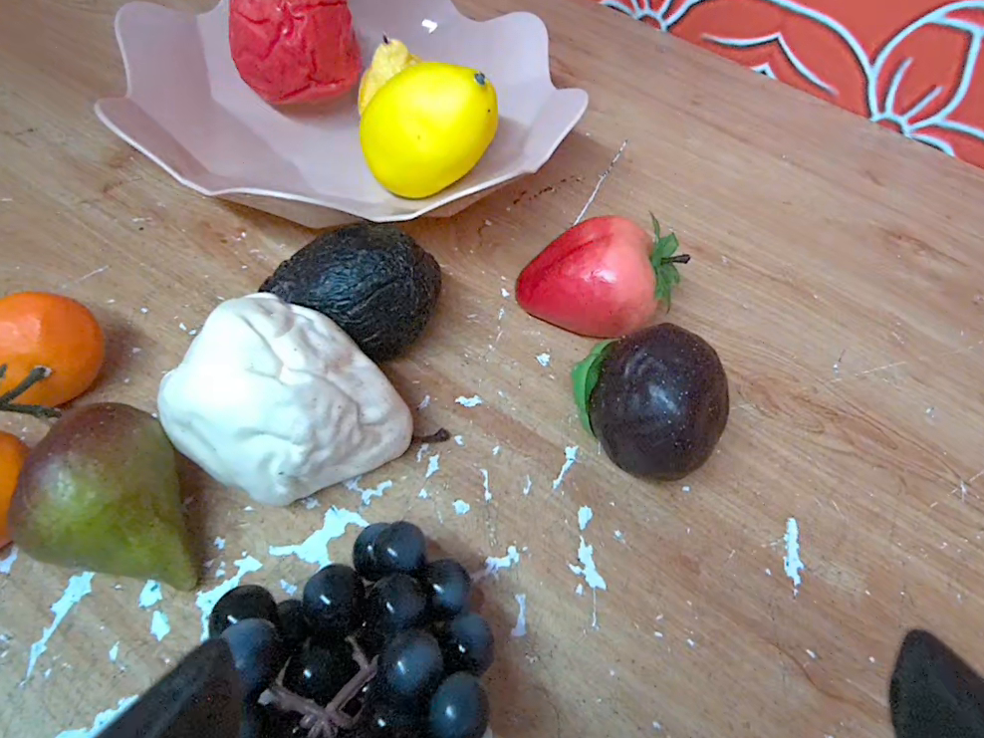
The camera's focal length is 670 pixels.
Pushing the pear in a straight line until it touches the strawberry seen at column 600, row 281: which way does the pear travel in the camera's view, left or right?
right
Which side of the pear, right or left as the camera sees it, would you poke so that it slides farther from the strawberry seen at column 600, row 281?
right
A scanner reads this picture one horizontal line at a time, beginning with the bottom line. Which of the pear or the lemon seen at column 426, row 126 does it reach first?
the pear
